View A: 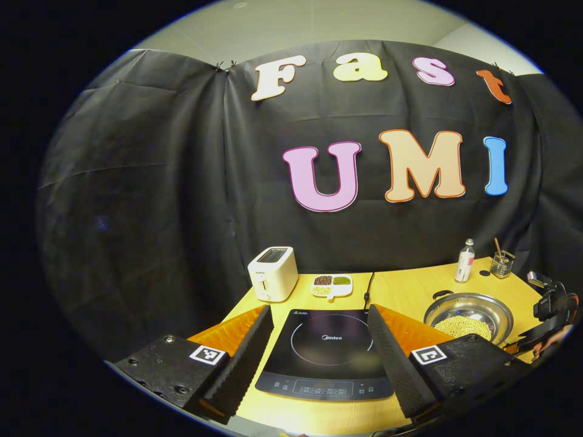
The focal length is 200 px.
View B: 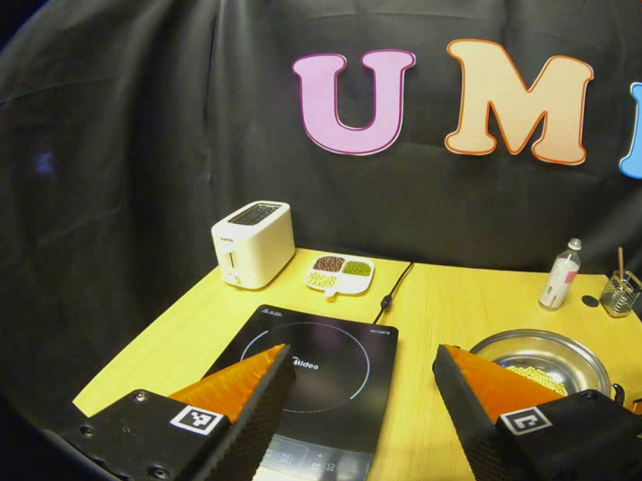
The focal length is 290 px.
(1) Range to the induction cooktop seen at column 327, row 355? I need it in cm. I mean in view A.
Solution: 33.2
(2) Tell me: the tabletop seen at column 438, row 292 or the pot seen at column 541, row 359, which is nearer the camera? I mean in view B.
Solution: pot
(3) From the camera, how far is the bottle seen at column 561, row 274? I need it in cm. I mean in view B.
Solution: 47.1
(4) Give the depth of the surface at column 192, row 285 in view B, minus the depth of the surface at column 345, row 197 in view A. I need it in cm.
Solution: 19.5
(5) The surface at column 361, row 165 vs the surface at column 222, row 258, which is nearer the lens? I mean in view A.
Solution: surface at column 361, row 165
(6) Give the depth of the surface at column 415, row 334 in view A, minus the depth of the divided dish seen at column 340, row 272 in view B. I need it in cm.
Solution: -63.7
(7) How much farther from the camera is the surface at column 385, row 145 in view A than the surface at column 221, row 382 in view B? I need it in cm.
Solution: 54.0
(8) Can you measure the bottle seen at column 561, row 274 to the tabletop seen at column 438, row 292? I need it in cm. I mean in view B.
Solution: 30.9
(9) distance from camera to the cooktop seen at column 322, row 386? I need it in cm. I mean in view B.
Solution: 37.6
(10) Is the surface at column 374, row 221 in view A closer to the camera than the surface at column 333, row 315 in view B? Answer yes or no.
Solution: No
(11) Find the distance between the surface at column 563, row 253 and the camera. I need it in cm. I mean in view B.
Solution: 47.8
